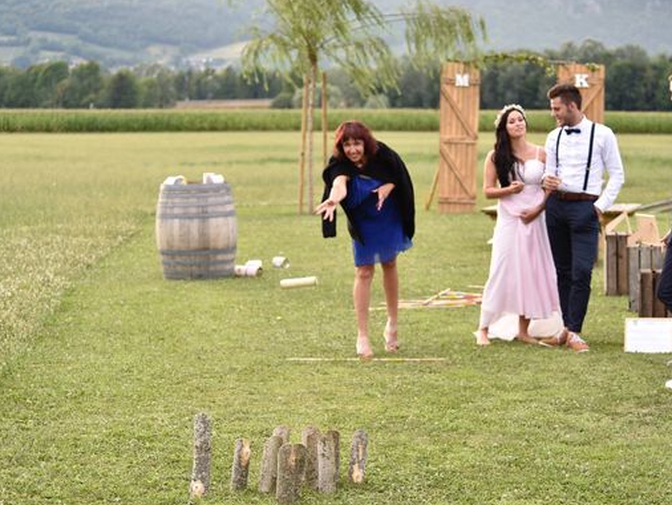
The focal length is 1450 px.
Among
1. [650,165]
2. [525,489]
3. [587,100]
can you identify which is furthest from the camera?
[650,165]

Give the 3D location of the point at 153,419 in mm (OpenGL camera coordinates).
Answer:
(-1159, -1058, -9174)

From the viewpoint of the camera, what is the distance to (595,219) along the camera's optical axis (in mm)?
11808

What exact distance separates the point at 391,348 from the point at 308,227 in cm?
1308

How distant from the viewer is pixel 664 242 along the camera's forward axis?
10309 mm

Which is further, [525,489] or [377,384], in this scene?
[377,384]

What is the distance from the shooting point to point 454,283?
55.3ft

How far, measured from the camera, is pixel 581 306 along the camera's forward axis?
1197 cm

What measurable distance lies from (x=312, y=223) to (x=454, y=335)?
13150 millimetres

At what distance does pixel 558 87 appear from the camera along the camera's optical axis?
11873mm

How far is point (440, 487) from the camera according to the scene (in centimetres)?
747

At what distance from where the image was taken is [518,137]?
39.0 ft

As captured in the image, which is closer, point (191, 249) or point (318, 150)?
point (191, 249)

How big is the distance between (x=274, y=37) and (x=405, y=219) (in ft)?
52.0

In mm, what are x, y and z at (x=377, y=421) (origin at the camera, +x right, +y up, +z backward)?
(263, -1065, -9090)

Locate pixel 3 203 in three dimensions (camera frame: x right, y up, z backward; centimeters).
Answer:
(-705, 103, -3061)

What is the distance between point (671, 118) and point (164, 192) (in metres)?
64.6

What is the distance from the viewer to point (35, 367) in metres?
11.2

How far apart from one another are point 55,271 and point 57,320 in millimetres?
4454

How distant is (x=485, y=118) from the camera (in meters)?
78.7

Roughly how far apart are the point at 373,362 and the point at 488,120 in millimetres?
67634

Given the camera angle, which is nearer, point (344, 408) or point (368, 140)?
point (344, 408)

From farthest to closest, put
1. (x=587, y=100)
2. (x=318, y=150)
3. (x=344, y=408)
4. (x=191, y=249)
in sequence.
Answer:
(x=318, y=150) > (x=587, y=100) > (x=191, y=249) > (x=344, y=408)
